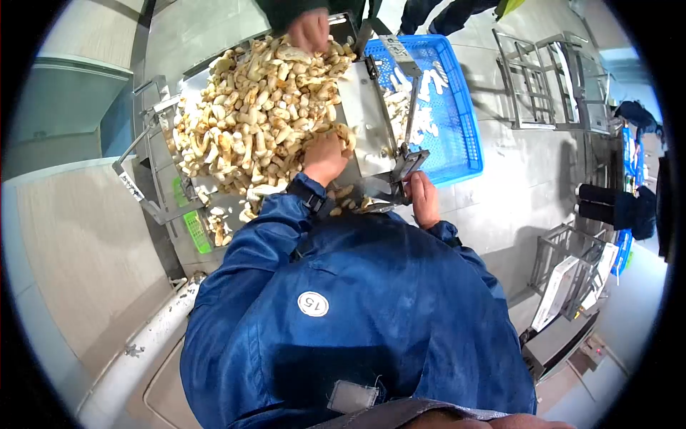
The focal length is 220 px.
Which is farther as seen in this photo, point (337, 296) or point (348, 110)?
point (348, 110)

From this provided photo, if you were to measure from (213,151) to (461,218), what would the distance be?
1.554 meters

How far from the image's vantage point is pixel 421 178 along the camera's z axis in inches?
17.31

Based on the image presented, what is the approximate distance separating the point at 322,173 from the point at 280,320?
301 millimetres

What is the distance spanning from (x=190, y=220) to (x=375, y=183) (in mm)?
729

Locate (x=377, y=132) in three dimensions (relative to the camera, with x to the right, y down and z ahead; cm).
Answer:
(10.2, -19.0, 53.3)

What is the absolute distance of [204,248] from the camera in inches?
29.72

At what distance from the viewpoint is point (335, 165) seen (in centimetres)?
45.0

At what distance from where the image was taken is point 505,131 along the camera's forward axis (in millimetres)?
1231

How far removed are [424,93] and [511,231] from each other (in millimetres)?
1542

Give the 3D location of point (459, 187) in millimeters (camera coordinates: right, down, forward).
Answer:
(831, -135, 1329)

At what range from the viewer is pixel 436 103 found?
2.415 feet

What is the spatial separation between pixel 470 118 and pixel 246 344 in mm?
905

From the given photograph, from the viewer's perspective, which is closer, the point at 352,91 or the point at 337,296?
the point at 337,296

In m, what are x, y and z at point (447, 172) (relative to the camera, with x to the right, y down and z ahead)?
(0.440, -0.137, 0.794)

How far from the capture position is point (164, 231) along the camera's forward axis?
1.335 metres

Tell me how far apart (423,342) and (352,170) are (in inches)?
17.75

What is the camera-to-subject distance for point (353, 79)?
49.5cm

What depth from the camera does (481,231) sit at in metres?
1.416

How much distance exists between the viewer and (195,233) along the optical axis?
2.482 ft
